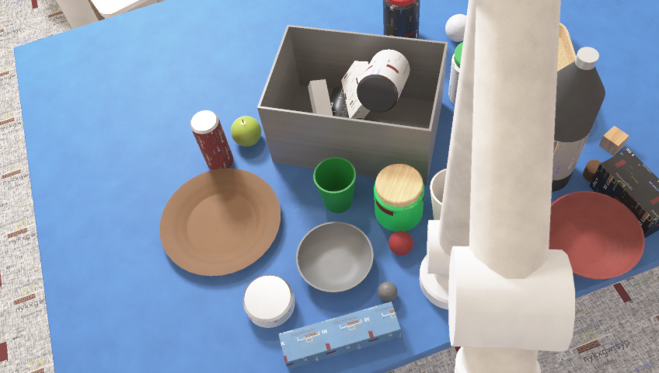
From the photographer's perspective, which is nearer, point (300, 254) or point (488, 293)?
point (488, 293)

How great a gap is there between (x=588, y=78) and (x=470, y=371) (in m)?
0.571

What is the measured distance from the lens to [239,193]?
122.6 cm

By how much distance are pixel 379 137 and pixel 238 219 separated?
30.3cm

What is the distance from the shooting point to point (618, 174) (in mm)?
1100

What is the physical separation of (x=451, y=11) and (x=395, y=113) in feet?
1.023

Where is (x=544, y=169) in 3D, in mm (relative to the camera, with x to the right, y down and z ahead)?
(163, -13, 493)

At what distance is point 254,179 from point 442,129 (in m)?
0.379

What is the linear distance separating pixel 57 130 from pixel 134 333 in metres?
0.502

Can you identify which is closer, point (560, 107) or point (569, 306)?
point (569, 306)

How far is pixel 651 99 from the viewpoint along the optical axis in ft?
4.149

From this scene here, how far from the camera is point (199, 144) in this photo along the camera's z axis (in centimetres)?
119.1

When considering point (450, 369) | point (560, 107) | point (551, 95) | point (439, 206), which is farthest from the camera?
point (450, 369)

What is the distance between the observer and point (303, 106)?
132.7 centimetres

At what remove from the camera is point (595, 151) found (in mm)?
1214

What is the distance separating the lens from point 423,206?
118.4 cm

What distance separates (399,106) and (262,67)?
0.314m

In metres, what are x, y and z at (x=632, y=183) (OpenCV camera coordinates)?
(0.508, -0.006, 1.089)

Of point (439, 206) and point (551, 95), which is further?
point (439, 206)

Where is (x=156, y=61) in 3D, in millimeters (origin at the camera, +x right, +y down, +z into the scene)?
(-382, -277, 1433)

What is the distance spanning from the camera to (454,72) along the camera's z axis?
122.5 centimetres

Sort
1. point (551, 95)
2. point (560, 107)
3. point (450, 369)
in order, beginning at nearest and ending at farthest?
point (551, 95)
point (560, 107)
point (450, 369)

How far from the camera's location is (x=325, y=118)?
1.100m
